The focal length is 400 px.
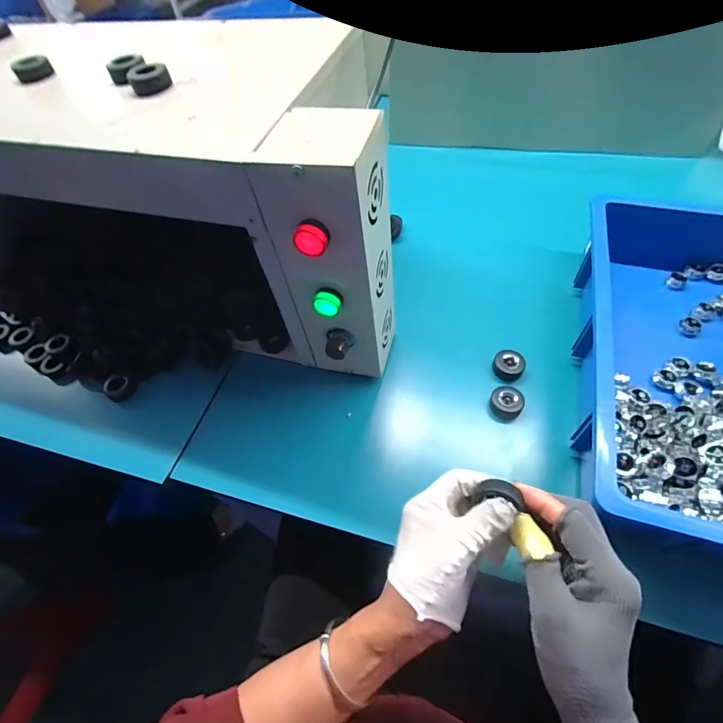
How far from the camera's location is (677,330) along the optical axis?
1.680 ft

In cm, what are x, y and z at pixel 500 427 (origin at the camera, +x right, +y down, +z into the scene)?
(16.8, 7.9, 47.7)

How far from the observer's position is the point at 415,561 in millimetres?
309

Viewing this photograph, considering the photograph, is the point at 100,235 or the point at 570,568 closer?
the point at 570,568

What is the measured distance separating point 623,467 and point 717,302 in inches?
12.92

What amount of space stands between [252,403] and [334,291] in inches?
8.29

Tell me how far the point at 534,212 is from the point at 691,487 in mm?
535

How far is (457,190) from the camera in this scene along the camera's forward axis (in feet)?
2.389

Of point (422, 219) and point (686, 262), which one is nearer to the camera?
point (686, 262)

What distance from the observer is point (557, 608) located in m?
0.269

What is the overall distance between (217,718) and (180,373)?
355mm

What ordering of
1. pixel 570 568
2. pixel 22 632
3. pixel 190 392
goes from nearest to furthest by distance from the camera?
pixel 570 568 < pixel 190 392 < pixel 22 632

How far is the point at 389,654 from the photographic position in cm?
31.1

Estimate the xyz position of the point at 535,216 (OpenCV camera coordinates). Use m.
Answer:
(0.319, -0.266, 0.726)

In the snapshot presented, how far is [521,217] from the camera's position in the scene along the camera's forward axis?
72.9 centimetres

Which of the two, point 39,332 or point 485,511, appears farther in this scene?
point 39,332

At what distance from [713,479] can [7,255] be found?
0.947 m

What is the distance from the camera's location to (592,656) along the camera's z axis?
255mm

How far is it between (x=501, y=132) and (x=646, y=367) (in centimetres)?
48.3

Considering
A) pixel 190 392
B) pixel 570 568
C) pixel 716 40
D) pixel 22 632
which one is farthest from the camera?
pixel 22 632

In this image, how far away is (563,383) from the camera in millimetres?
525

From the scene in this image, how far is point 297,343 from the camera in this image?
0.479 metres

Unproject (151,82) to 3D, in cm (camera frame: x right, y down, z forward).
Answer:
(-19.9, -26.4, 37.5)
